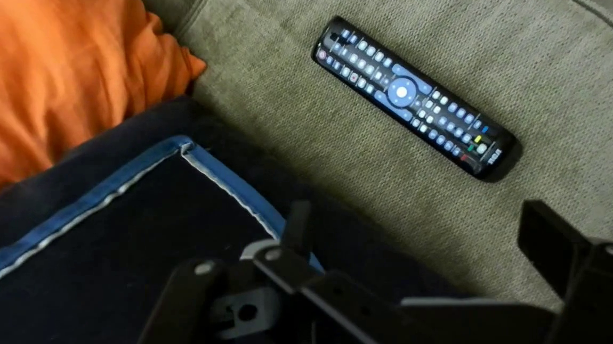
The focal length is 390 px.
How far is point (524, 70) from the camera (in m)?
0.327
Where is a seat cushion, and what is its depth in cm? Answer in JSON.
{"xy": [559, 75], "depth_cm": 32.0}
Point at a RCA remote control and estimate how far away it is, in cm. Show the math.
Position in the image: (417, 98)
Opposite edges: (320, 36), (501, 160)
Apparent size = sqrt((501 - 320)^2 + (160 - 36)^2) = 219 px
True size: about 19.1 cm
Distance from the camera = focal length * true size / apparent size = 390 * 19.1 / 219 = 34.0 cm
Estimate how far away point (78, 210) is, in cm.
25.7
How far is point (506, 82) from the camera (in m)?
0.331
